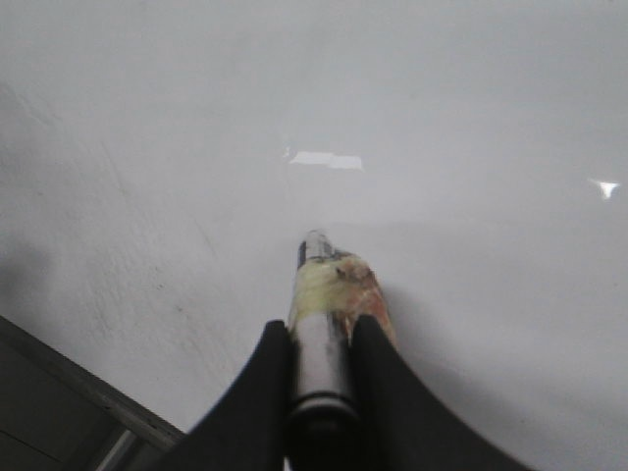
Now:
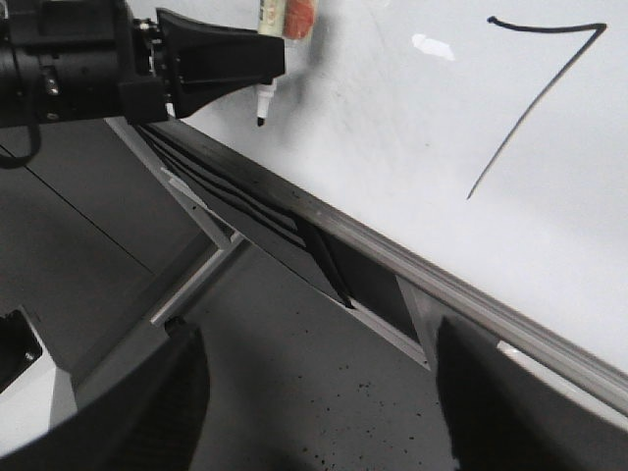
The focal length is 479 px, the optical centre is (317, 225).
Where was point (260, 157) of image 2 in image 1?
[111, 376]
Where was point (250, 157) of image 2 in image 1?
[100, 376]
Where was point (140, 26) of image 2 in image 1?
out of view
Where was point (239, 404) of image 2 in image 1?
out of view
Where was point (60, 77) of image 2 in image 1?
out of view
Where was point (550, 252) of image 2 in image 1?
out of view
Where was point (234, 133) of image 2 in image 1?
[80, 349]
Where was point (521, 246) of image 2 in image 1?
out of view
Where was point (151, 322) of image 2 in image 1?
out of view
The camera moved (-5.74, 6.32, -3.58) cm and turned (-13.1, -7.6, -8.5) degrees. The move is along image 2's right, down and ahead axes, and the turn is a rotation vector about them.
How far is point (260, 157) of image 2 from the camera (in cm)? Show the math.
Match in image 1: (111, 376)
Lens distortion: small
Corrected for the turn = (111, 376) rotated by (13.1, 7.6, 8.5) degrees = (178, 233)
Disparity in x = 178 - 260 = -82 px
Pixels from centre = 178 - 317 = -139 px
Depth = (focal length * move right - pixels from centre * move ahead) / disparity = (479 * (-5.74) - (-139) * (-3.58)) / (-82) = (-2749.46 - 497.62) / (-82) = -3247.08 / (-82) = 39.6 cm
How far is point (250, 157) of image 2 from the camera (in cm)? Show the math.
Match in image 1: (100, 376)
Lens distortion: small
Corrected for the turn = (100, 376) rotated by (13.1, 7.6, 8.5) degrees = (169, 232)
Disparity in x = 169 - 250 = -81 px
Pixels from centre = 169 - 317 = -148 px
Depth = (focal length * move right - pixels from centre * move ahead) / disparity = (479 * (-5.74) - (-148) * (-3.58)) / (-81) = (-2749.46 - 529.84) / (-81) = -3279.3 / (-81) = 40.5 cm
